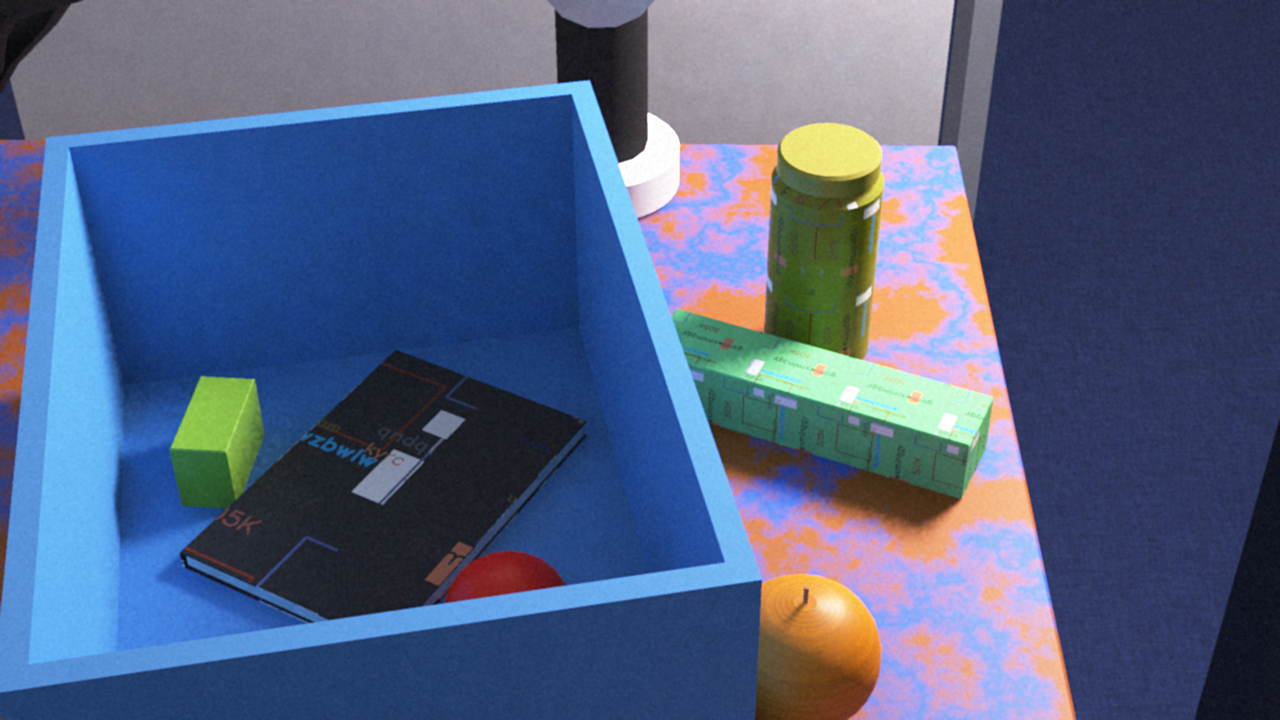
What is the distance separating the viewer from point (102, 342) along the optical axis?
3.379 feet

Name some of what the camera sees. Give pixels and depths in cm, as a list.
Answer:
- book (386, 495): 100.9 cm
- jar (824, 238): 103.8 cm

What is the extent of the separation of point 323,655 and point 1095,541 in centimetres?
170.8

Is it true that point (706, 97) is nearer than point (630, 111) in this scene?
No

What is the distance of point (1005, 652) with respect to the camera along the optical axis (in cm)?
93.8

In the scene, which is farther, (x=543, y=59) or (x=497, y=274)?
(x=543, y=59)

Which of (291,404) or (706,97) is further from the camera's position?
(706,97)

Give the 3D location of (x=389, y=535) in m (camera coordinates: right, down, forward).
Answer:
(-0.134, 0.094, 0.985)

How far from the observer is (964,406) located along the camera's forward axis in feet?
3.360

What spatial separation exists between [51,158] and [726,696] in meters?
0.477

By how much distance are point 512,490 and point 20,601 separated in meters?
0.329

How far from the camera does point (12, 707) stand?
0.705 meters

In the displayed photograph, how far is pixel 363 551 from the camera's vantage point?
0.975m

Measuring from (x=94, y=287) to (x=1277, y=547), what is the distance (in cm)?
95.1

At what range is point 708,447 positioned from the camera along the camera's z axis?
0.805 metres

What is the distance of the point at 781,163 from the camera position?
1032 millimetres

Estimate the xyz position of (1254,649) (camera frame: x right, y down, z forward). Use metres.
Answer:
(0.511, 0.241, 1.534)

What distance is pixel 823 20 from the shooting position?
1401 millimetres
